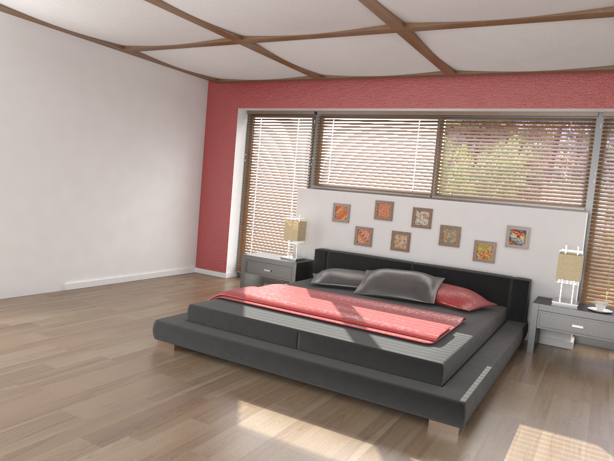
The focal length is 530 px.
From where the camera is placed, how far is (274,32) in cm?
406

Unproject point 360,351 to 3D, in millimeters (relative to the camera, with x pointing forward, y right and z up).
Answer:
(3143, 314, -714)

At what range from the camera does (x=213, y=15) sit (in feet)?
12.2

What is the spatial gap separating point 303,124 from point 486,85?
216 cm

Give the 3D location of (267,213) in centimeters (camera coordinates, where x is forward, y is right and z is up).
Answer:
(656, -49, 21)

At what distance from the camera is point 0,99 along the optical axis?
177 inches

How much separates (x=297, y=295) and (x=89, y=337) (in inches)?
61.7

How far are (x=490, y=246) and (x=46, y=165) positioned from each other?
420cm

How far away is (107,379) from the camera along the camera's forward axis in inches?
121

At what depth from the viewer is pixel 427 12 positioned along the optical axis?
3333 mm

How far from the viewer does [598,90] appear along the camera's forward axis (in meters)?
4.59

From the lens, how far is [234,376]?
3.32 meters

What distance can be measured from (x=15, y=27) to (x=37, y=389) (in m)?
3.26

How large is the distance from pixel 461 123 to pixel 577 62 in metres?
1.39

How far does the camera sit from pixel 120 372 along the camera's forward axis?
321 cm

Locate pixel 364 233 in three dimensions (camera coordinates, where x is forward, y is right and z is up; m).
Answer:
(5.60, 0.61, -0.03)

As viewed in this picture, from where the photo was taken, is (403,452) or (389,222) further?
(389,222)

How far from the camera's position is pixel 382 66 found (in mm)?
4721

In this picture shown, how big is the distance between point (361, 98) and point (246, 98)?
152cm

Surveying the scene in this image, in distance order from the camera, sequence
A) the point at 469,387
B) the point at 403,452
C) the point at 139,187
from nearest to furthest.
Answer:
the point at 403,452, the point at 469,387, the point at 139,187

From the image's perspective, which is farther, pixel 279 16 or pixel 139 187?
pixel 139 187

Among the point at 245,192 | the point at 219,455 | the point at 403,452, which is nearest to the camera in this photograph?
the point at 219,455

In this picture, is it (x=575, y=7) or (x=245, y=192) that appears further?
(x=245, y=192)
